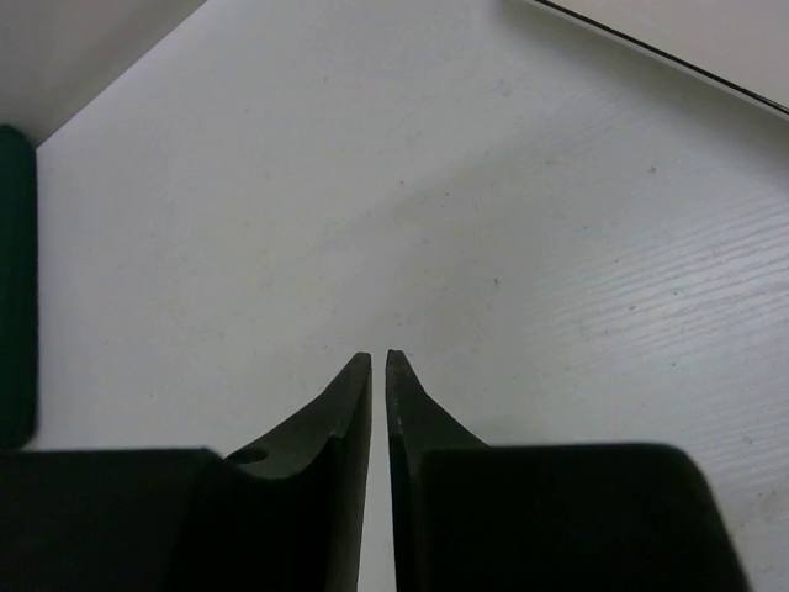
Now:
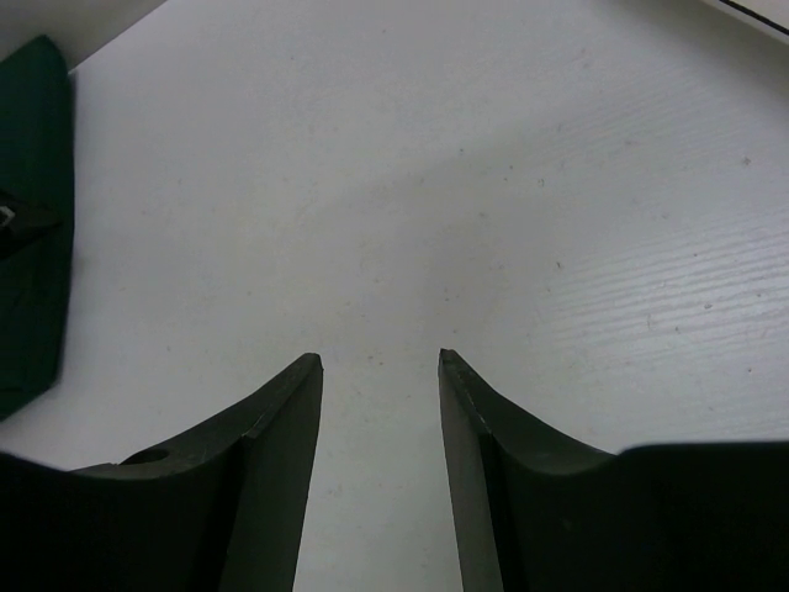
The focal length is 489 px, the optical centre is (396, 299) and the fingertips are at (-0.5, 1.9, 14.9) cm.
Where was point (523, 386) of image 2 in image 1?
[473, 399]
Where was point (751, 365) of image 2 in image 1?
[674, 360]
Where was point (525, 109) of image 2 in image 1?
[455, 139]
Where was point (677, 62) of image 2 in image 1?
[583, 84]
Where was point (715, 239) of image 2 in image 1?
[633, 244]
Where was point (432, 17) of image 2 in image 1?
[367, 62]
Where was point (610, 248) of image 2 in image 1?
[541, 261]
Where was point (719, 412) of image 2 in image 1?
[650, 407]
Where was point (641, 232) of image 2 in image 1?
[567, 244]
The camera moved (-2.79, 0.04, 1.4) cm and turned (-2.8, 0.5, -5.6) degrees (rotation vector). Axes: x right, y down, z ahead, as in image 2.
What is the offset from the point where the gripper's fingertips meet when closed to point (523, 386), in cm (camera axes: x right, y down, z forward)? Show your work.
In image 1: (473, 399)
Lens distortion: small
Corrected for the turn = (473, 399) rotated by (2.8, -0.5, 5.6) degrees = (459, 381)
Parallax in x = 459 - 523 = -64 px
Pixels from centre = 459 - 396 = 63 px
Depth = (focal length × move right - pixels from centre × move ahead) / parallax = (489 × (-2.79) - 63 × 1.4) / (-64) = (-1364.31 - 88.2) / (-64) = -1452.51 / (-64) = 22.7 cm
Right of the camera = (x - centre x) × depth / focal length = (523 - 396) × 22.7 / 489 = 5.9 cm
Down from the camera = (y - centre y) × depth / focal length = (386 - 299) × 22.7 / 489 = 4.0 cm
From the fingertips = (right, down, depth) - fingertips = (5.9, 4.0, 22.7) - (-0.5, 1.9, 14.9) = (6.4, 2.1, 7.8) cm
Would the fingertips close on that exact spot? no
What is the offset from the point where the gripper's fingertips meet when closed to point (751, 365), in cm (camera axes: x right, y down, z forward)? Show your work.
In image 1: (674, 360)
Lens distortion: small
Corrected for the turn = (674, 360) rotated by (2.8, -0.5, 5.6) degrees = (661, 362)
Parallax in x = 661 - 751 = -90 px
Pixels from centre = 661 - 396 = 265 px
Depth = (focal length × move right - pixels from centre × move ahead) / parallax = (489 × (-2.79) - 265 × 1.4) / (-90) = (-1364.31 - 371) / (-90) = -1735.31 / (-90) = 19.3 cm
Right of the camera ≈ 14.2 cm
Down from the camera ≈ 2.6 cm
From the fingertips = (right, down, depth) - fingertips = (14.2, 2.6, 19.3) - (-0.5, 1.9, 14.9) = (14.7, 0.7, 4.4) cm
Would the fingertips close on that exact spot? no
